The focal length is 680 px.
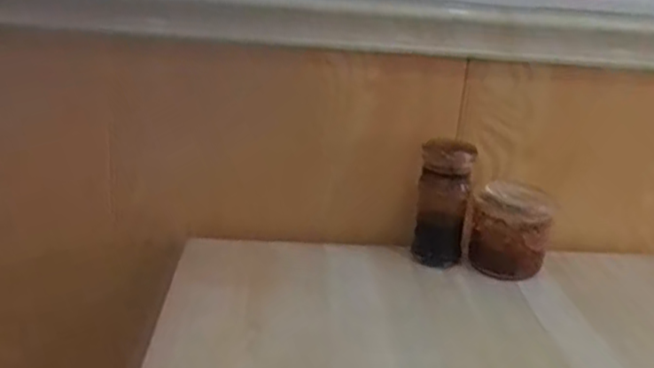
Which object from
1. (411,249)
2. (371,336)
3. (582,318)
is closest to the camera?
(371,336)

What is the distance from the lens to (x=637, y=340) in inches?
26.22

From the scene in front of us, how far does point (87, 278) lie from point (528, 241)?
493mm

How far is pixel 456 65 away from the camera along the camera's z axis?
0.763 metres

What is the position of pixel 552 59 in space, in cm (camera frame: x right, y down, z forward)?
(25.7, -14.2, 77.1)

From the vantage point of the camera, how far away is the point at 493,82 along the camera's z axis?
77.4 cm

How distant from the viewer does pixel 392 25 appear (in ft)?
2.436

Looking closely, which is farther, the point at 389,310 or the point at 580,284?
the point at 580,284

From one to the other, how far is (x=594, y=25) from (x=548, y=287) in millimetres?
302

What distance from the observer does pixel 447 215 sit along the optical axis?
75.4cm

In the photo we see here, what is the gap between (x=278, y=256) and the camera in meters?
0.693

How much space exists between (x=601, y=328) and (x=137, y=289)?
516 millimetres

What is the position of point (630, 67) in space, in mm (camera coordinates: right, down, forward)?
(348, -134, 777)

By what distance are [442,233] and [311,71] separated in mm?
234

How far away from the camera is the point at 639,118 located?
0.799 meters

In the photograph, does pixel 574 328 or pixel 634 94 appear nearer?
pixel 574 328

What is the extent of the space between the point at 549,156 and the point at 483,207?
125mm

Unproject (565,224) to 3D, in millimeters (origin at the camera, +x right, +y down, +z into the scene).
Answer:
(293, 50, 831)

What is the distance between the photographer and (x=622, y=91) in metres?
0.787

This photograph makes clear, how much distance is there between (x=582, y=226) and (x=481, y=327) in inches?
10.31

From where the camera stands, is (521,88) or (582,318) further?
(521,88)

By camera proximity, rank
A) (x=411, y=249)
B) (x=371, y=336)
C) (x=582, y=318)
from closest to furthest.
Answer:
(x=371, y=336), (x=582, y=318), (x=411, y=249)

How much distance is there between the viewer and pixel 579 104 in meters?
0.788
